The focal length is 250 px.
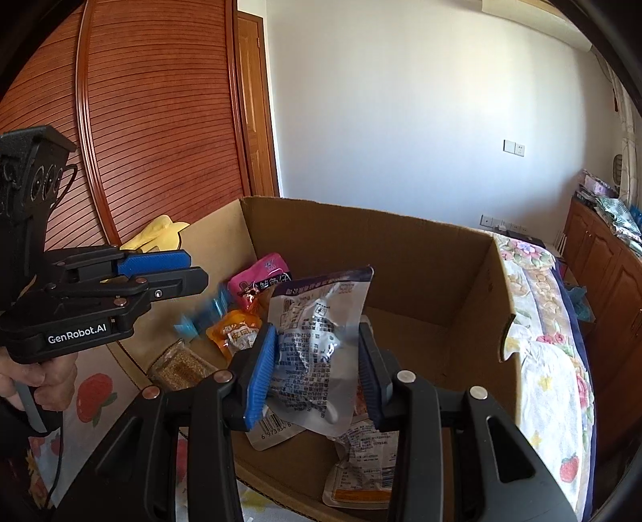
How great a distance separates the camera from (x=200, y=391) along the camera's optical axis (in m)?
0.06

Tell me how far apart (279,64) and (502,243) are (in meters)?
1.89

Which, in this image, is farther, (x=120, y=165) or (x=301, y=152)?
(x=301, y=152)

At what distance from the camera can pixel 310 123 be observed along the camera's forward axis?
1.61 meters

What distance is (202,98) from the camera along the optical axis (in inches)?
26.76

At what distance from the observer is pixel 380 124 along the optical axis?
1391 mm

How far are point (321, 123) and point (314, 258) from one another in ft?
5.46

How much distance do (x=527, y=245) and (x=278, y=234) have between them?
1.07m

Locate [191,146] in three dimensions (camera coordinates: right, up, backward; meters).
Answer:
(-0.443, 0.435, -0.722)

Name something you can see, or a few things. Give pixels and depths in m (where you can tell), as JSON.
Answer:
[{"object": "orange packet", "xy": [237, 331], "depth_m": 0.235}, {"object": "flowered bedspread", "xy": [557, 385]}, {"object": "box", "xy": [437, 257], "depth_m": 0.203}]

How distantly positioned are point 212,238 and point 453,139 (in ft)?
5.16

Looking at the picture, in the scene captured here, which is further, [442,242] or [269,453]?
[442,242]

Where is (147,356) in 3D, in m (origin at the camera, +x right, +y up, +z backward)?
(-0.169, -0.088, -0.195)

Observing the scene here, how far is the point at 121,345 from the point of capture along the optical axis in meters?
0.16

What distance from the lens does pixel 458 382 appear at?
149 mm

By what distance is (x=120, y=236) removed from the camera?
0.57 m

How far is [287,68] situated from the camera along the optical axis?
4.600ft

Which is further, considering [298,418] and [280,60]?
[280,60]
